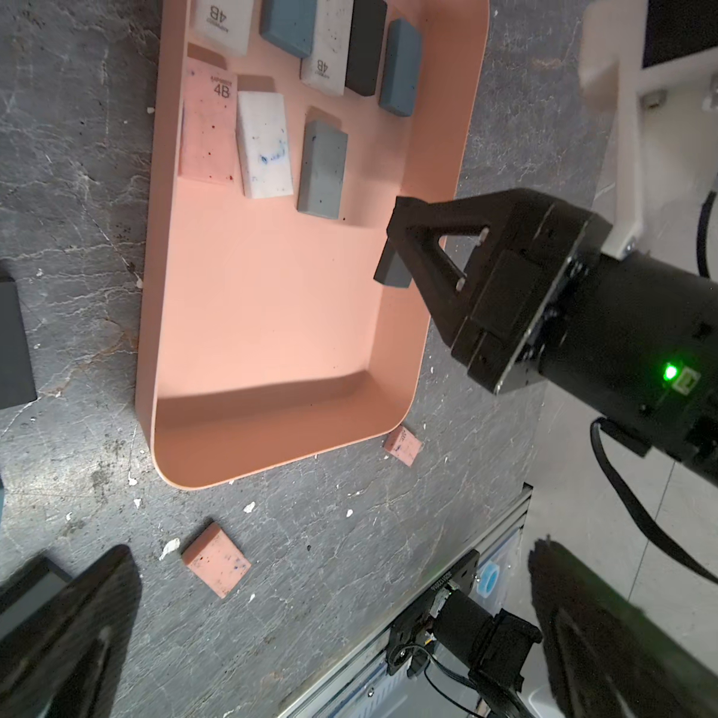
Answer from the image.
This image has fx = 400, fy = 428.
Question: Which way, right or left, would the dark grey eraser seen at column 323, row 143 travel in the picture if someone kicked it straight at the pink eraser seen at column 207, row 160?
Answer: Left.

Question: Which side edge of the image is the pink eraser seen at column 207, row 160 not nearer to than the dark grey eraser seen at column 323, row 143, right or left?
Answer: Right.

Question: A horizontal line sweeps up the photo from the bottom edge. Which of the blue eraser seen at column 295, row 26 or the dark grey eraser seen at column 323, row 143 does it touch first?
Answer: The dark grey eraser.

